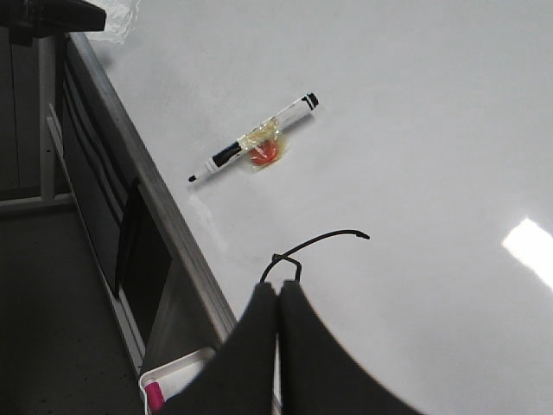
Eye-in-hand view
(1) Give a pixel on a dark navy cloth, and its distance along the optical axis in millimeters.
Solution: dark navy cloth not found
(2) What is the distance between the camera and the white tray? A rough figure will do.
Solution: 452mm
